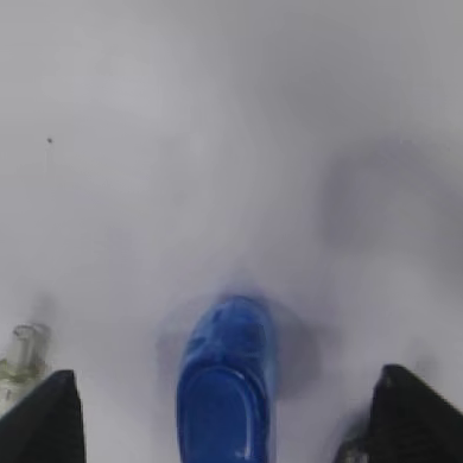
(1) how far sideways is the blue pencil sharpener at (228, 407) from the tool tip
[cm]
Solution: right by 0.1 centimeters
